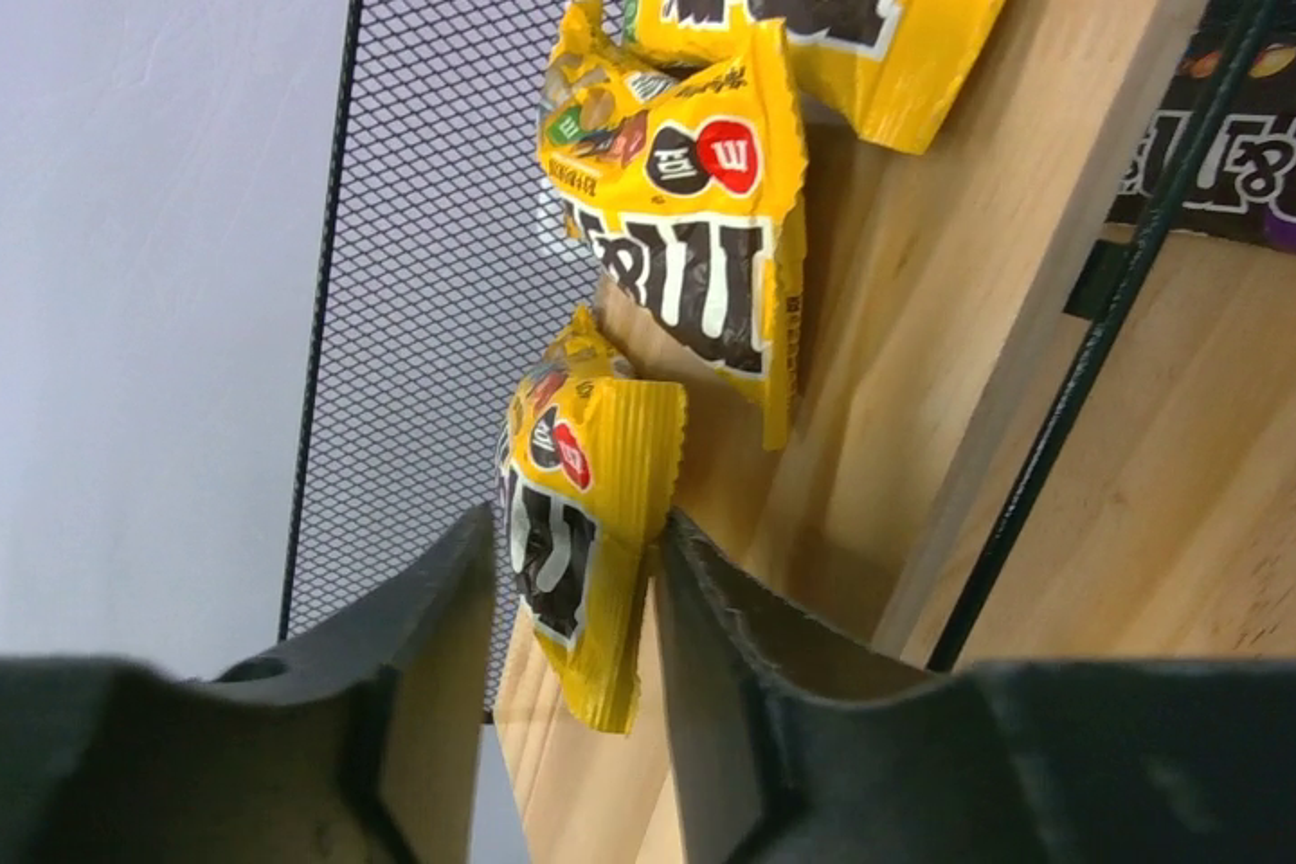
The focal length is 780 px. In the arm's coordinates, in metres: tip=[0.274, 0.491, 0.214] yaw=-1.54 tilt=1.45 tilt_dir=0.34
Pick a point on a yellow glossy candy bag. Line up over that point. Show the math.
Yellow glossy candy bag: pixel (884, 53)
Going straight down, the gripper lands at: (572, 522)
Gap right in the picture ≈ 0.077 m
Gap up in the picture ≈ 0.049 m
Picture right, in the arm's axes = (cos(yaw), sin(yaw)) = (cos(-1.54), sin(-1.54)) = (0.031, -1.000)
Picture up, in the arm's axes = (-sin(yaw), cos(yaw)) = (1.000, 0.031)
Move = gap right × picture right + gap up × picture up = 0.077 × (0.031, -1.000) + 0.049 × (1.000, 0.031) = (0.051, -0.075) m
Goal = tip + move = (0.274, 0.491) + (0.051, -0.075) = (0.325, 0.416) m
Length of the move = √(0.051² + (-0.075)²) = 0.091 m
Lined up already (within 0.02 m)? 0.091 ≥ 0.02, so no
